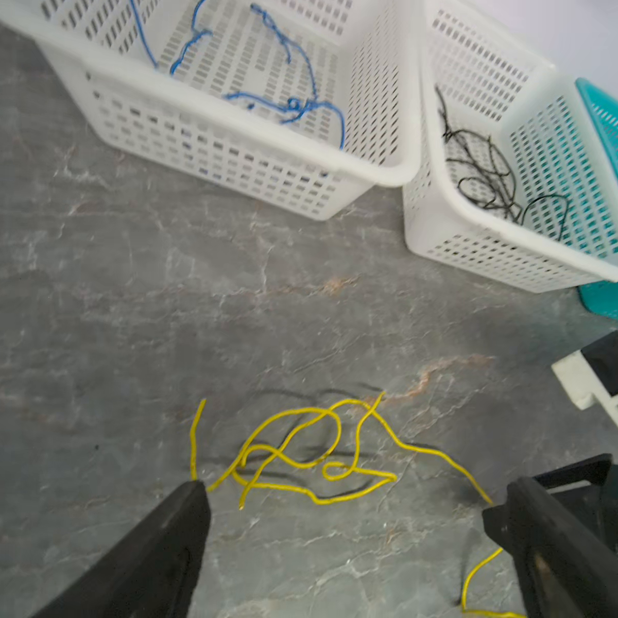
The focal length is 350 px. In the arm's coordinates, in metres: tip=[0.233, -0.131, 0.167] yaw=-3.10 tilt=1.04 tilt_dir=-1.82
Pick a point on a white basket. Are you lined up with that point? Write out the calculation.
White basket: pixel (160, 117)
Where the gripper would land if it went straight down: (239, 509)
Offset right in the image: about -0.091 m
Offset up in the image: about 0.207 m
Image right, in the arm's axes = (cos(yaw), sin(yaw)) = (cos(-3.10), sin(-3.10)) = (-0.999, -0.042)
Image up, in the arm's axes = (-sin(yaw), cos(yaw)) = (0.042, -0.999)
Move = offset right * image right + offset up * image up = -0.091 * (-0.999, -0.042) + 0.207 * (0.042, -0.999) = (0.100, -0.203) m
Goal = tip + move = (0.233, -0.131) + (0.100, -0.203) = (0.333, -0.334) m
Length of the move = sqrt(0.100^2 + (-0.203)^2) = 0.226 m
Lined up (within 0.02 m)? 0.226 >= 0.02, so no
